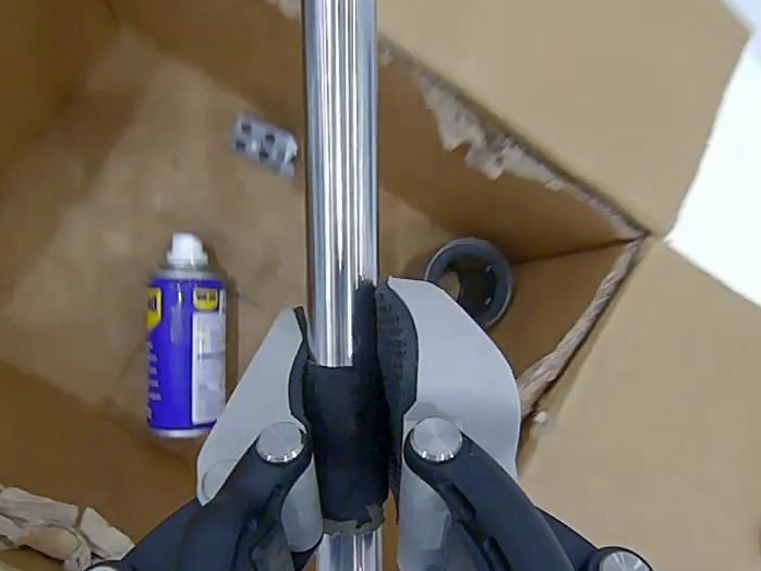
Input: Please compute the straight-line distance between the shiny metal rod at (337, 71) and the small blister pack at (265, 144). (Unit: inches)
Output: 9.5 inches.
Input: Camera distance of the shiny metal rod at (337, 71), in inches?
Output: 4.2 inches.
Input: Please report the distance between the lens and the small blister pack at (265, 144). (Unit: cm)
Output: 32.9 centimeters.
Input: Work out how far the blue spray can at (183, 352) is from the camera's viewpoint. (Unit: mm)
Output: 298 millimeters.
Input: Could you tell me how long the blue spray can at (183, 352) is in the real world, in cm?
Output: 11.7 centimeters.
